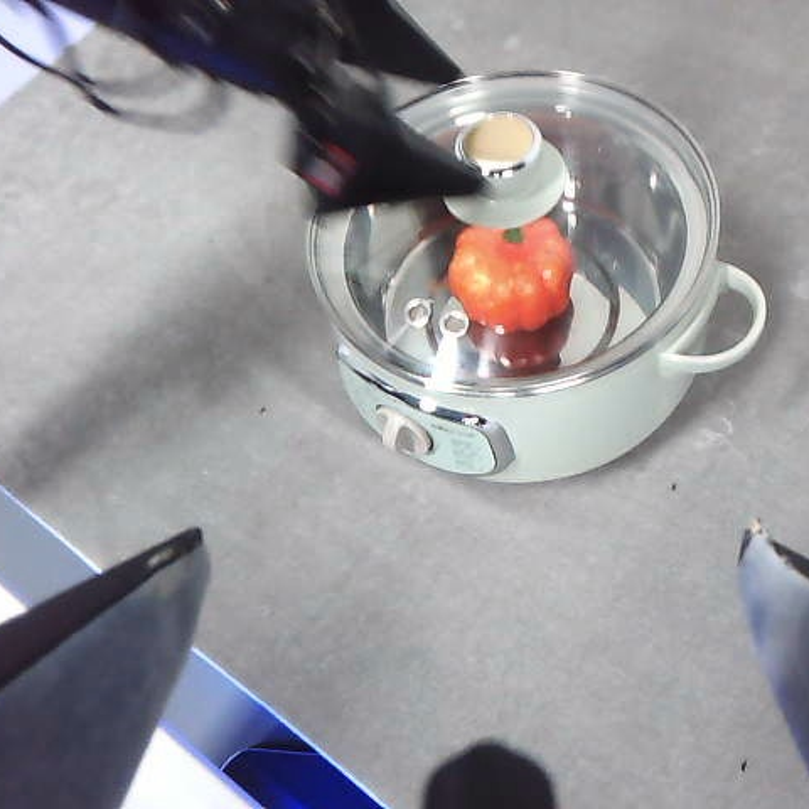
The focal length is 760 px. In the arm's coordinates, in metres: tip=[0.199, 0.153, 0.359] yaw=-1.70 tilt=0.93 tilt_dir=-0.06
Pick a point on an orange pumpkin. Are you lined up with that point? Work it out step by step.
Orange pumpkin: at (513, 275)
Going straight down, the gripper lands at: (524, 771)
Gap right in the picture ≈ 0.002 m
Gap up in the picture ≈ 0.266 m
Picture right, in the arm's axes = (cos(yaw), sin(yaw)) = (cos(-1.70), sin(-1.70)) = (-0.129, -0.992)
Picture up, in the arm's axes = (-sin(yaw), cos(yaw)) = (0.992, -0.129)
Move = gap right × picture right + gap up × picture up = 0.002 × (-0.129, -0.992) + 0.266 × (0.992, -0.129) = (0.264, -0.036) m
Target = tip + move = (0.199, 0.153) + (0.264, -0.036) = (0.463, 0.117) m
Length of the move = √(0.264² + (-0.036)²) = 0.266 m
Lined up (within 0.02 m)? 0.266 ≥ 0.02, so no
